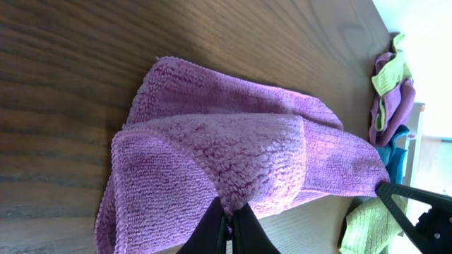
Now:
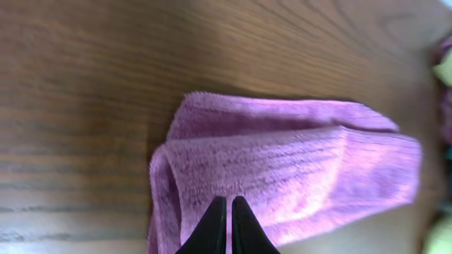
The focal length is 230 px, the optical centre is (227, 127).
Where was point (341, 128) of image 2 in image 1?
[299, 117]
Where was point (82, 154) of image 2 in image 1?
[17, 108]
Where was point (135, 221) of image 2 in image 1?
[83, 196]
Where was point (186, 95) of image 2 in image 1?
[158, 58]
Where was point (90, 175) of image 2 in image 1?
[26, 136]
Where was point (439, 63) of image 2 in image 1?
[375, 74]
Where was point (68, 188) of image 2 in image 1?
out of view
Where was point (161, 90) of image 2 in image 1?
[128, 47]
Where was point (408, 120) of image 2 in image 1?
[349, 120]
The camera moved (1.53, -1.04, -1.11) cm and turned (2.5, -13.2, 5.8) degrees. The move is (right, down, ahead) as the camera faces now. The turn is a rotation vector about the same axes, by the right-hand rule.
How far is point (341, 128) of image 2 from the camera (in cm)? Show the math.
In image 1: (299, 117)
Lens distortion: small
With the camera's turn undone = (299, 117) rotated by (-2.5, 13.2, -5.8) degrees = (362, 116)
Shift in x = 362 - 341 = 21 px
Pixels from centre = 362 - 227 = 135 px
Depth = (focal length * move right - pixels from centre * move ahead) / shift = (230 * 1.53 - 135 * (-1.11)) / 21 = (351.9 - (-149.85)) / 21 = 501.75 / 21 = 23.9 cm
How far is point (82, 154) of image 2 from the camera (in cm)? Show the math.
In image 1: (17, 108)
Lens distortion: small
With the camera's turn undone = (17, 108) rotated by (-2.5, 13.2, -5.8) degrees = (98, 136)
Shift in y = 136 - 154 = -18 px
Pixels from centre = 136 - 127 = 9 px
Depth = (focal length * move down - pixels from centre * move ahead) / shift = (230 * (-1.04) - 9 * (-1.11)) / (-18) = (-239.2 - (-9.99)) / (-18) = -229.21 / (-18) = 12.7 cm
